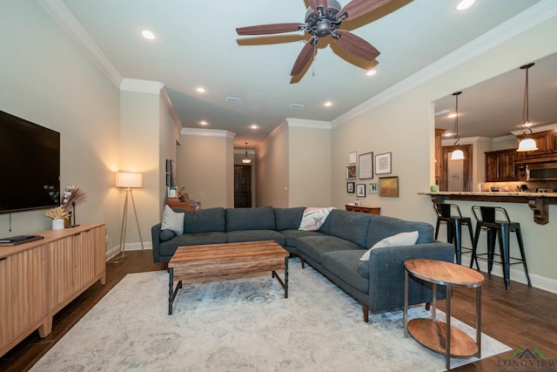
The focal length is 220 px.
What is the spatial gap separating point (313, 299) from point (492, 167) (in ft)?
27.5

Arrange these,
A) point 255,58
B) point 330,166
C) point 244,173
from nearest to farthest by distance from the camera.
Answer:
point 255,58
point 330,166
point 244,173

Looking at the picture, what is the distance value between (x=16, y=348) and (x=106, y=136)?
304 cm

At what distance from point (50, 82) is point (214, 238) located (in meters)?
2.61

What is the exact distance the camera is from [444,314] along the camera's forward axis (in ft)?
6.95

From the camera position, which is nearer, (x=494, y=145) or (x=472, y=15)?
(x=472, y=15)

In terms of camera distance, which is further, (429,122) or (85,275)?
(429,122)

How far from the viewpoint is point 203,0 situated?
7.79ft

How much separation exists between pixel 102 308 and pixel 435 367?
285 cm

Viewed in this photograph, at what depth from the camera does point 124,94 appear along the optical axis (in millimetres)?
4207

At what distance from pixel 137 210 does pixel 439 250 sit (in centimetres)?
473

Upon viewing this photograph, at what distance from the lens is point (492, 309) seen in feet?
7.18

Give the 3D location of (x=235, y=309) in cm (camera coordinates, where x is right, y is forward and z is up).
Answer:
(-42, 219, -120)

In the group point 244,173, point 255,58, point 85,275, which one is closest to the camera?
point 85,275

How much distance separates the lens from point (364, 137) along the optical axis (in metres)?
5.27

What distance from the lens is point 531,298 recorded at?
2.38 m

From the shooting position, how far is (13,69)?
200cm

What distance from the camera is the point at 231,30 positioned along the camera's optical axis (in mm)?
2832

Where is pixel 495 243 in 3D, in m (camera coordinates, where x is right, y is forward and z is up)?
(3.00, 3.11, -0.79)

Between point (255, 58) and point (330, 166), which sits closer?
point (255, 58)

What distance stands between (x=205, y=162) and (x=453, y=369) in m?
7.28

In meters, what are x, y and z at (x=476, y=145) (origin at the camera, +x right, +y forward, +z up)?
(6.60, 7.50, 1.34)

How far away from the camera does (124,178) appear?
3838 mm
